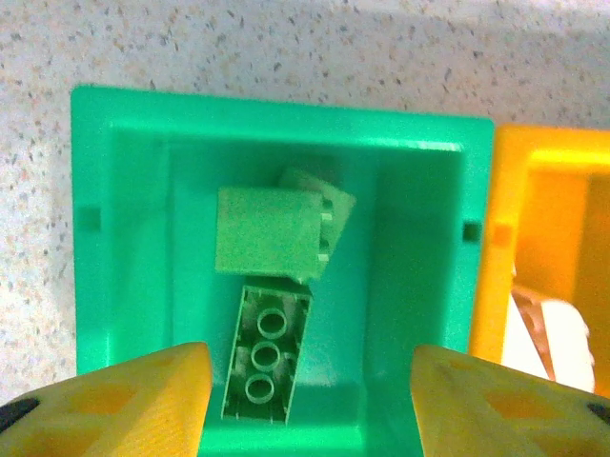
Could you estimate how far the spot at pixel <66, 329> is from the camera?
Along the camera's viewing axis, the spot at pixel <66, 329> is 17.9cm out.

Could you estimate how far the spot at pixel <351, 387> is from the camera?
Along the camera's viewing axis, the spot at pixel <351, 387> is 19.7cm out.

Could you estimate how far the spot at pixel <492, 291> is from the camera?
Along the camera's viewing axis, the spot at pixel <492, 291> is 12.1cm out.

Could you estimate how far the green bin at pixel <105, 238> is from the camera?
Along the camera's viewing axis, the green bin at pixel <105, 238> is 10.1cm out.

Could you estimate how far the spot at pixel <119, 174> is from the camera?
Along the camera's viewing axis, the spot at pixel <119, 174> is 10.6cm out.

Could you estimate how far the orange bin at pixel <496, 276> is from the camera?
Along the camera's viewing axis, the orange bin at pixel <496, 276> is 12.0cm out.

